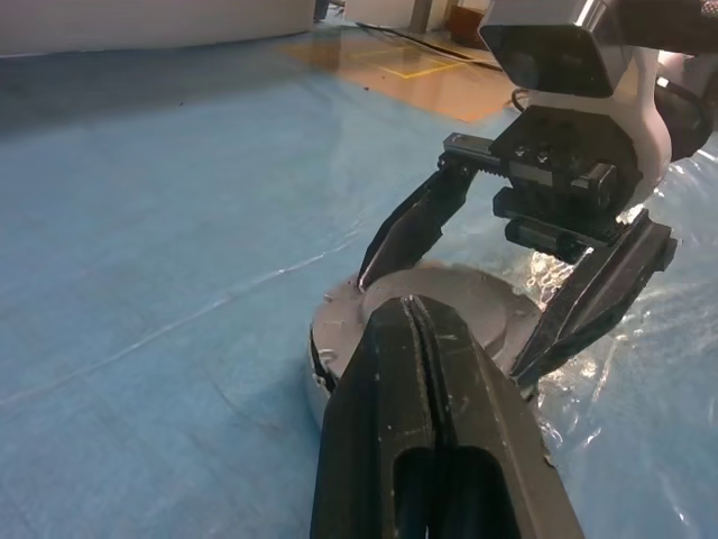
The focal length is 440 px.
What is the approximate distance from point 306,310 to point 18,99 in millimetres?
391

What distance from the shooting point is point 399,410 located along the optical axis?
63mm

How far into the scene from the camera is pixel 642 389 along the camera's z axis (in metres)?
0.22

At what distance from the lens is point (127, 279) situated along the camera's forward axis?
0.23 m

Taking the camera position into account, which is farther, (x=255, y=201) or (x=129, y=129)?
(x=129, y=129)

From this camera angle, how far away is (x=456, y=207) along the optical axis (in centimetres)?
20.4

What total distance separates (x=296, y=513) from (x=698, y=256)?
1.135 feet

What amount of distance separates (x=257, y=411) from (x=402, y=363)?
5.00 inches

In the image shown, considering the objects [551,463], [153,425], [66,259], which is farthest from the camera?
[66,259]

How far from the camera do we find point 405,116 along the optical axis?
514mm

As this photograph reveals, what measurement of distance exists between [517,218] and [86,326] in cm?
20.5

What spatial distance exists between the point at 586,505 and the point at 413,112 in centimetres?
46.3

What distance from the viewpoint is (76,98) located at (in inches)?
16.85

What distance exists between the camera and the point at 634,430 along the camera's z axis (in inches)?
7.69

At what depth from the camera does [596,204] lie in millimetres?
164

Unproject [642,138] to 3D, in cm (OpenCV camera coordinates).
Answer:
(10.3, -5.1, 15.8)

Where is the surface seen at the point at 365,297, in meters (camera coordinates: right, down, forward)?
(0.002, 0.008, 0.171)

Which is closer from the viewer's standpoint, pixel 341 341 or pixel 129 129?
pixel 341 341

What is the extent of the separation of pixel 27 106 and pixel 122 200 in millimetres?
210

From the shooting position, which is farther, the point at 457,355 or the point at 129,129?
the point at 129,129

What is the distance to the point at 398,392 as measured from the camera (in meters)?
0.07

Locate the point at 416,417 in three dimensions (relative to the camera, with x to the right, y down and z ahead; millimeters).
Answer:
(8, 20, 62)

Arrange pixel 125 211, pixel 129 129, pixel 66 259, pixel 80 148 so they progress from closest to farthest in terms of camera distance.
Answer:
pixel 66 259 < pixel 125 211 < pixel 80 148 < pixel 129 129
